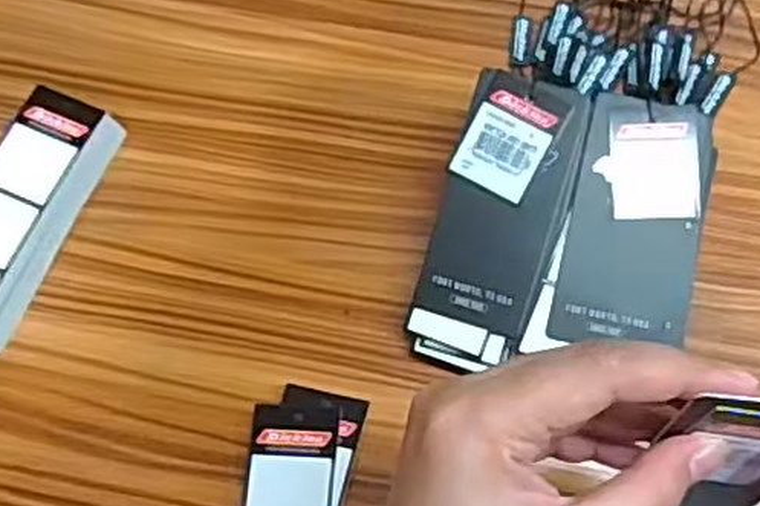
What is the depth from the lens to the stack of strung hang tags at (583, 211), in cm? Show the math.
Edge pixels: (572, 8), (474, 370)
Physical size parallel to the image plane ≈ 16.3 cm
Size in pixels = sqrt((572 - 474)^2 + (370 - 8)^2) = 375 px
Focal length ≈ 920 px
Distance from the camera = focal length * physical size / size in pixels = 920 * 16.3 / 375 = 40.0 cm
